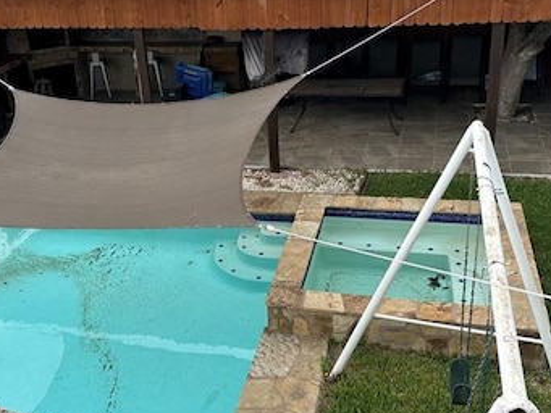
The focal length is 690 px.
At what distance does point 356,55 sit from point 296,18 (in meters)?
3.85

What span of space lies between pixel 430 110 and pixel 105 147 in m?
6.46

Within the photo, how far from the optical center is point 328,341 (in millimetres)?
6116

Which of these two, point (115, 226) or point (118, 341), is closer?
point (115, 226)

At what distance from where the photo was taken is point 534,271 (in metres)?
5.96

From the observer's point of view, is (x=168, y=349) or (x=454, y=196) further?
(x=454, y=196)

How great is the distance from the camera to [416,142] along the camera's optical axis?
997 centimetres

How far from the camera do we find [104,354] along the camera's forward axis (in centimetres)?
652

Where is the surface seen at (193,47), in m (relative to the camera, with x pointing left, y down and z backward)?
(1.44, -2.76, -11.86)

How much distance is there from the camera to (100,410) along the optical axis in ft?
19.2

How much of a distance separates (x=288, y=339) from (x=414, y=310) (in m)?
1.12

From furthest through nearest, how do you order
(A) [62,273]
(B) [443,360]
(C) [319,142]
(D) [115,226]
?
(C) [319,142], (A) [62,273], (B) [443,360], (D) [115,226]

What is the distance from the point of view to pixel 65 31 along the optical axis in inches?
473

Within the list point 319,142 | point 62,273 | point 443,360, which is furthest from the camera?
point 319,142

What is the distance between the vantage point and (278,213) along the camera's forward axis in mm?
8099

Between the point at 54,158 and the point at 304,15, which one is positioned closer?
the point at 54,158

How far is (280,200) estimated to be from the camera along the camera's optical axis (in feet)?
27.3

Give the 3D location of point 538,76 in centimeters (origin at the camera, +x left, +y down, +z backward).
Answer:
(-430, -214, -1177)

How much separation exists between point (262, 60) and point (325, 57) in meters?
1.76

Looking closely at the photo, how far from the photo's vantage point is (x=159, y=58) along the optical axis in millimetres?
12137

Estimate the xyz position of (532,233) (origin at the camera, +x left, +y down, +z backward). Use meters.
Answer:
(-2.67, 0.28, -7.49)

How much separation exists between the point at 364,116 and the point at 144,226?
22.3 feet

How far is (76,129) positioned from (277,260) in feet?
8.77
